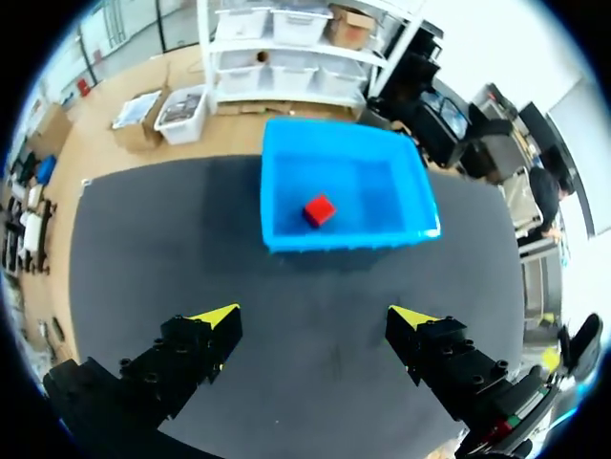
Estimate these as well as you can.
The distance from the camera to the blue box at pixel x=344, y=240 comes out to 20 cm.
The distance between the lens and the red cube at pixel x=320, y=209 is 25 cm.
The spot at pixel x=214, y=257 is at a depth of 23 cm.
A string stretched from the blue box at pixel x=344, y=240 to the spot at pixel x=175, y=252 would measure 22 cm.
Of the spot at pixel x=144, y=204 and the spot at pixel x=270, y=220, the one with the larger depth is the spot at pixel x=144, y=204.
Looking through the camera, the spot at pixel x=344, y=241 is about 20 cm away.
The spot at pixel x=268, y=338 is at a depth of 22 cm.
